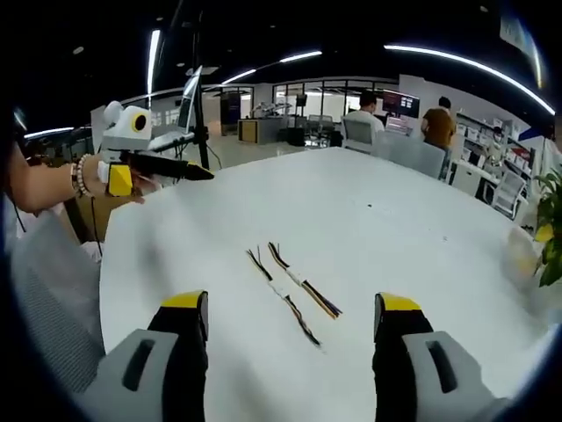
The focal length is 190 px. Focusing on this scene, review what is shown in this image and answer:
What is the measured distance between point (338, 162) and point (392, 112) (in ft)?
8.495

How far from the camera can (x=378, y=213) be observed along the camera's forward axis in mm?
402

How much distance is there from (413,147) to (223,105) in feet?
19.500

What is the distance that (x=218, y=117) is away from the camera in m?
5.211

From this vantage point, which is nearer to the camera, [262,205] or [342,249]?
[342,249]

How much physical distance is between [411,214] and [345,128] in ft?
6.496

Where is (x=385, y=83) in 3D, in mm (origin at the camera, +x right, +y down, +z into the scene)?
(3076, -4095, 4184)

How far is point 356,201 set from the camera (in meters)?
0.447

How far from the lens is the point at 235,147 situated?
4363mm

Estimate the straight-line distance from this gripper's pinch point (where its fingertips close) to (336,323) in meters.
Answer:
0.103

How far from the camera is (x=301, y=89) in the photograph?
5377 millimetres

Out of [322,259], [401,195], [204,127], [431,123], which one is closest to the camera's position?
[322,259]

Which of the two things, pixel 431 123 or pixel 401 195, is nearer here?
pixel 401 195

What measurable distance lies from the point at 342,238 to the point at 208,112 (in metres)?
6.299

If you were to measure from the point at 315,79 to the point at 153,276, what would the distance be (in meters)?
6.882

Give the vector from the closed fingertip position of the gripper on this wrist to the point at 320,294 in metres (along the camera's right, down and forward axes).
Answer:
(0.029, 0.047, 0.091)

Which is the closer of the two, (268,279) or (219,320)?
(219,320)

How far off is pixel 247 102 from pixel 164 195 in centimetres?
631.4

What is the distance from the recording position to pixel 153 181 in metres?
0.226

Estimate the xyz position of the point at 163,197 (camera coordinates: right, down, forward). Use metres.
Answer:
(-0.367, -0.049, 0.459)

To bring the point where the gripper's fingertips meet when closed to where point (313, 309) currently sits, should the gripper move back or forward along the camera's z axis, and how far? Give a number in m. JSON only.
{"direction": "forward", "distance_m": 0.076}

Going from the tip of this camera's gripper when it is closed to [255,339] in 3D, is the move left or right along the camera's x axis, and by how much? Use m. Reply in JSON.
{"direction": "left", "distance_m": 0.046}

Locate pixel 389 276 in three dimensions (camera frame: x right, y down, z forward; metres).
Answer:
(0.154, 0.095, 0.241)

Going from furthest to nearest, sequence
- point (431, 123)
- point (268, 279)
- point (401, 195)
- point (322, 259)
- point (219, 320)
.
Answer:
1. point (431, 123)
2. point (401, 195)
3. point (322, 259)
4. point (268, 279)
5. point (219, 320)

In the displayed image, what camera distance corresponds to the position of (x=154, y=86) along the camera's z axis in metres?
3.483

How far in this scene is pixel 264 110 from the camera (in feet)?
16.345

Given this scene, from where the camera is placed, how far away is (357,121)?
1809 millimetres
